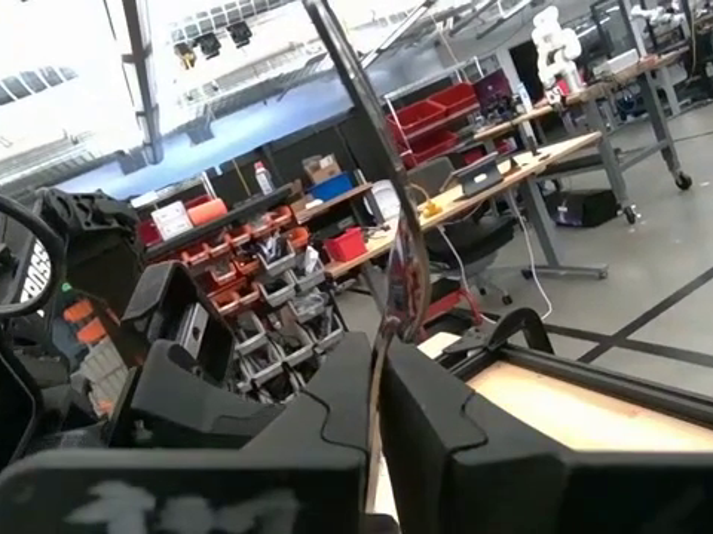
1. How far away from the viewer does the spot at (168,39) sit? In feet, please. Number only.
11.9
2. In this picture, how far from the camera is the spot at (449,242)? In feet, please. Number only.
9.3
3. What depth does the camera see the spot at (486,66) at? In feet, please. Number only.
15.6
